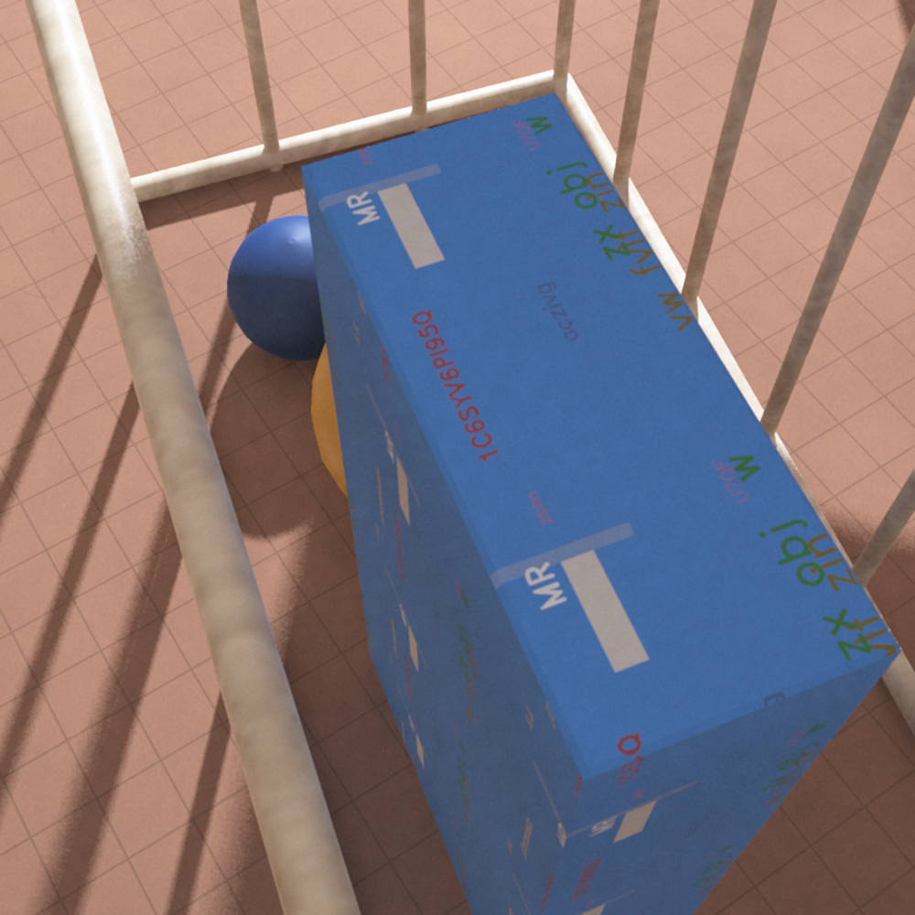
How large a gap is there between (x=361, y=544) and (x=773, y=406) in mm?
131

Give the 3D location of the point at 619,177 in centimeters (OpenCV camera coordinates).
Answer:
(4.9, -8.5, 38.8)

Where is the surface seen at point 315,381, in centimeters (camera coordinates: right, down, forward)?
(-3.5, -1.9, 31.4)

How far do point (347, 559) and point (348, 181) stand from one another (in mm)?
178

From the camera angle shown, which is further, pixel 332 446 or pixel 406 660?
pixel 332 446

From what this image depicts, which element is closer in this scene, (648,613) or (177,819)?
(648,613)

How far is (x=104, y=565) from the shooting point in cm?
33.4

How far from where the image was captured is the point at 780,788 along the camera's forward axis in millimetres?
176

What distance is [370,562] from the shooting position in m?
0.250

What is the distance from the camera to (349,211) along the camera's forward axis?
16.6 centimetres

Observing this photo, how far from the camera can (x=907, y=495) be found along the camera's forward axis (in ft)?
0.917

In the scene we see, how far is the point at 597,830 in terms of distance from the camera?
0.152 metres

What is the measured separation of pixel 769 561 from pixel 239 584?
6.0cm

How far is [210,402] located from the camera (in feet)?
1.180

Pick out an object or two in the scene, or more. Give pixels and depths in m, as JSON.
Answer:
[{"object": "box", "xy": [568, 526], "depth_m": 0.143}]

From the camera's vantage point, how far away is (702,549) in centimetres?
14.1

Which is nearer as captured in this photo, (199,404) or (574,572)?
(574,572)
